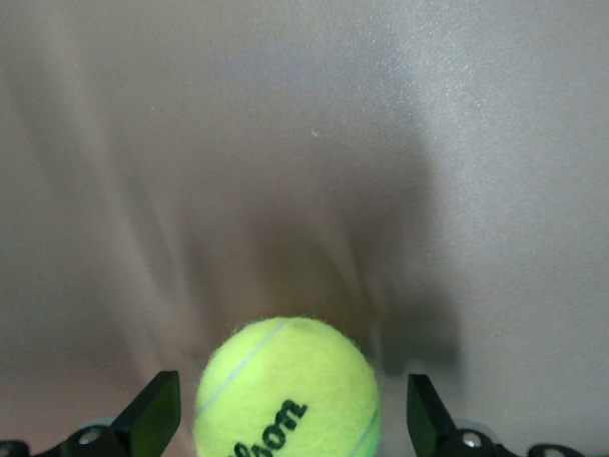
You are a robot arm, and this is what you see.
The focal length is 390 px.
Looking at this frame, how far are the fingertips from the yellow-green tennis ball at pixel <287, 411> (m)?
About 0.041 m.

